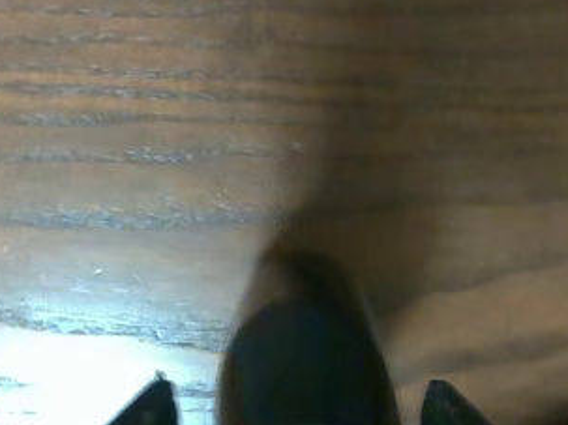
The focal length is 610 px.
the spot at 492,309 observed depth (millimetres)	172
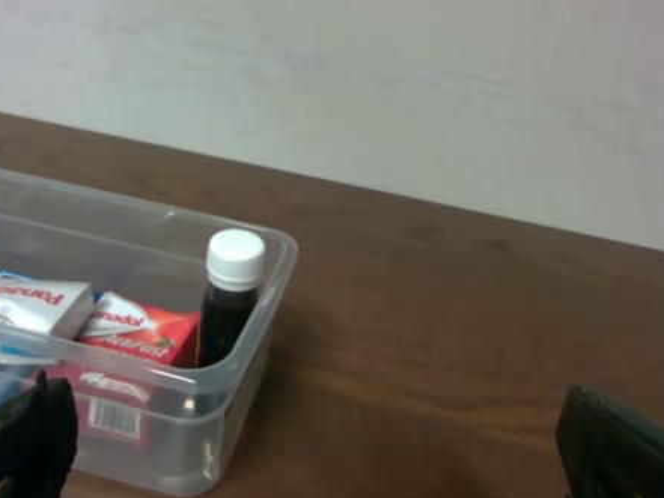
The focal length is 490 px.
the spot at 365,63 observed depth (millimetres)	560
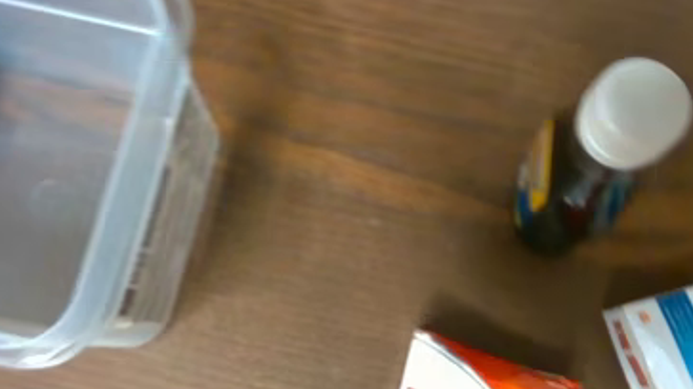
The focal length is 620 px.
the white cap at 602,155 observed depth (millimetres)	190
